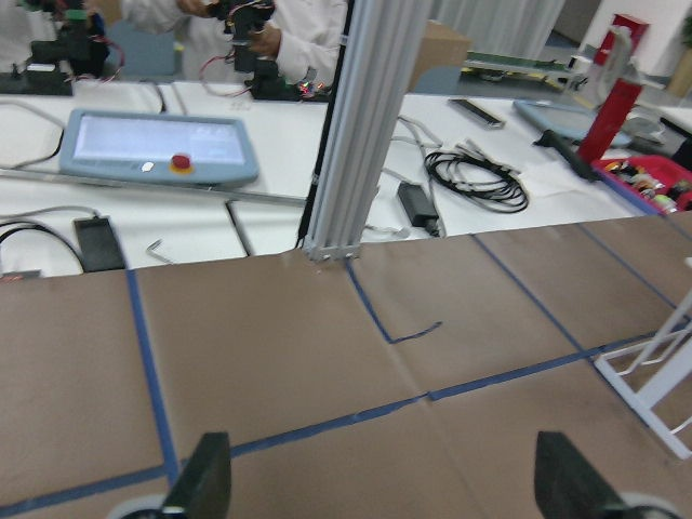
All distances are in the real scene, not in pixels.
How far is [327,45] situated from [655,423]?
1.32 m

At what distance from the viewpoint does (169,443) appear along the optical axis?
41.3 cm

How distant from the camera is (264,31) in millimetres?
1221

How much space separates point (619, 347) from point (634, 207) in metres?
0.63

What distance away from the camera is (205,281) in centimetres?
55.7

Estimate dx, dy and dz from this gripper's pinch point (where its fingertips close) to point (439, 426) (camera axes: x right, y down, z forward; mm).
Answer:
(76, 103, 328)

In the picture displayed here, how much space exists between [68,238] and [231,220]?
22.7cm

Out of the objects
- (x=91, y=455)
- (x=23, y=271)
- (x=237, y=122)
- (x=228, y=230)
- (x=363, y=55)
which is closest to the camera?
(x=91, y=455)

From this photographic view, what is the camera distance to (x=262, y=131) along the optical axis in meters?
1.02

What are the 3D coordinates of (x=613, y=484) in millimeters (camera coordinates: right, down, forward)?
(257, 217, 485)

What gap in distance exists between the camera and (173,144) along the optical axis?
2.750 ft

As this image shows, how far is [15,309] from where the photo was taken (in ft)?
1.55

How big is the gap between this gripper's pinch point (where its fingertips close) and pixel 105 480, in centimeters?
31.5

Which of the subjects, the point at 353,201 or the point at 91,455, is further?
the point at 353,201

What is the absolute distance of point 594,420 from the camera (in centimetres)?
54.1

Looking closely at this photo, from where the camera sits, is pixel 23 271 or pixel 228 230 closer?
pixel 23 271

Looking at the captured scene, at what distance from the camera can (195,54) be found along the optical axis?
51.87 inches

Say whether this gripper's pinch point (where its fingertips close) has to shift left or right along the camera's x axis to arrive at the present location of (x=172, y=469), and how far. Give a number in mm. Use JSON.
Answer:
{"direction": "left", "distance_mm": 152}

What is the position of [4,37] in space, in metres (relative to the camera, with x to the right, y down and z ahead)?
(-0.715, -0.467, 1.036)

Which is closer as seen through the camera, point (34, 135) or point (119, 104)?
point (34, 135)

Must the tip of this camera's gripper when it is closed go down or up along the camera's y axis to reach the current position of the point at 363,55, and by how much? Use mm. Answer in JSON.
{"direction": "up", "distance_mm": 245}

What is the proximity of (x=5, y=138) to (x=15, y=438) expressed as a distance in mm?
582

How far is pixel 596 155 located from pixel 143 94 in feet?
3.54

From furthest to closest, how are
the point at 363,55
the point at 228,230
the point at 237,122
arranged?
the point at 237,122 → the point at 228,230 → the point at 363,55

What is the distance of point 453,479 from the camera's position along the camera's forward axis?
1.476 feet

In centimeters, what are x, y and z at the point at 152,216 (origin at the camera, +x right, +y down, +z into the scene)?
(-28.2, -6.5, 72.2)

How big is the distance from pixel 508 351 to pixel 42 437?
47.3 centimetres
